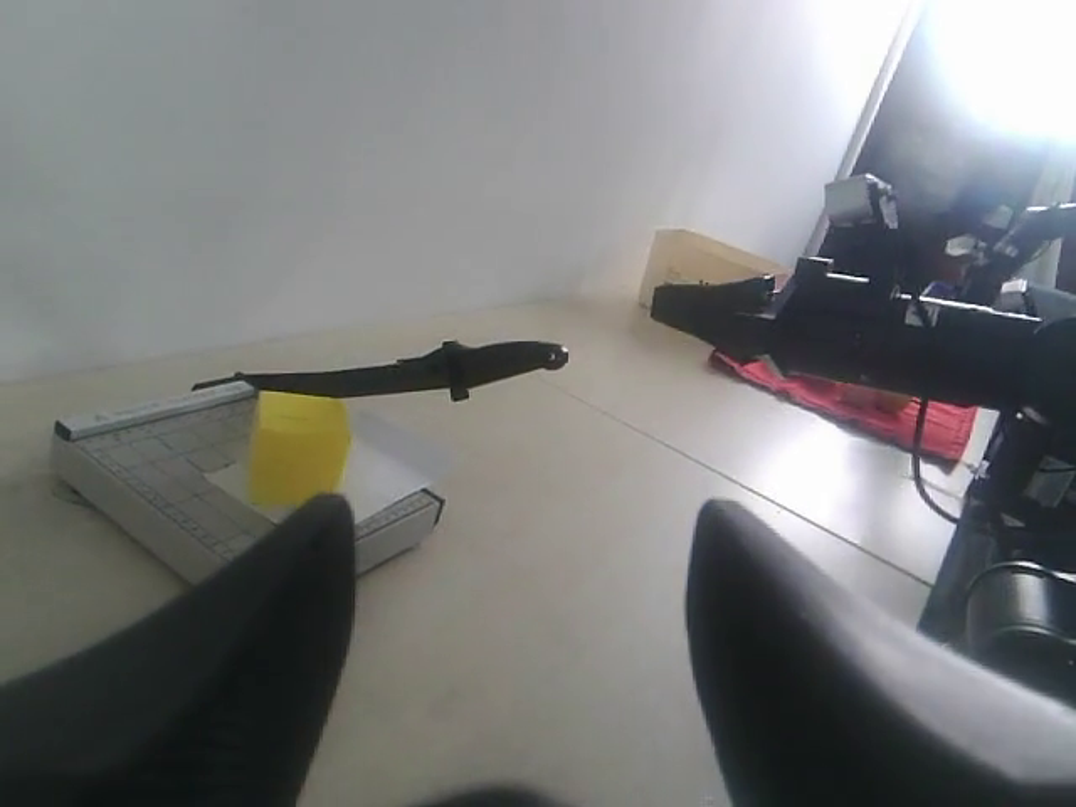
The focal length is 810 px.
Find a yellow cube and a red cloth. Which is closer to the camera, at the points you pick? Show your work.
Yellow cube: at (300, 441), depth ≈ 56.1 cm
Red cloth: at (947, 432), depth ≈ 125.6 cm
Depths: 56.1 < 125.6
Closer: yellow cube
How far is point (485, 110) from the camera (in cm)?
103.4
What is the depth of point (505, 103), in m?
1.063
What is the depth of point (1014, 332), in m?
0.416
